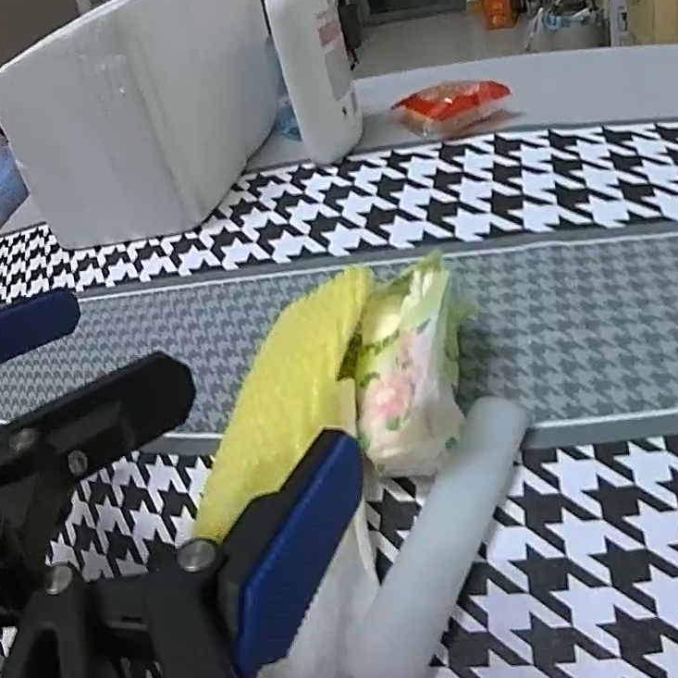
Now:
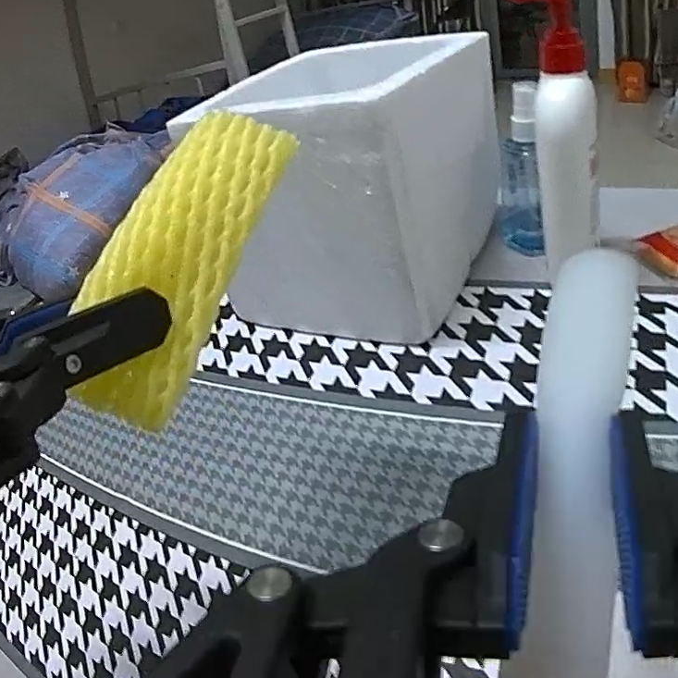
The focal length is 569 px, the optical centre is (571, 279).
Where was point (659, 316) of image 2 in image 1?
[404, 165]
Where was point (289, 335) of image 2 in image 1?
[98, 250]
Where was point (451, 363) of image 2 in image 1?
[215, 238]
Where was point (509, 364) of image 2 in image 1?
[260, 229]
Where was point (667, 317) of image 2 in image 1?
[411, 164]
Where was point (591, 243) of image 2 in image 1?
[339, 112]
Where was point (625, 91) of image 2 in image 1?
[492, 18]
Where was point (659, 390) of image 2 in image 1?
[387, 225]
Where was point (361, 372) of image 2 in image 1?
[144, 263]
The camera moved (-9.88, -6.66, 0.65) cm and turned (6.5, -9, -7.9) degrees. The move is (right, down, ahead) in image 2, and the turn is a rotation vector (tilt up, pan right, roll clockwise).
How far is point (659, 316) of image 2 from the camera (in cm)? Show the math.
Same point in image 1: (404, 165)
Lens distortion: too large to triangulate
Estimated depth ~ 36.2 cm
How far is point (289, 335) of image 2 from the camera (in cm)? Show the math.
Same point in image 1: (98, 250)
Lens distortion: too large to triangulate
Estimated depth ~ 36.2 cm
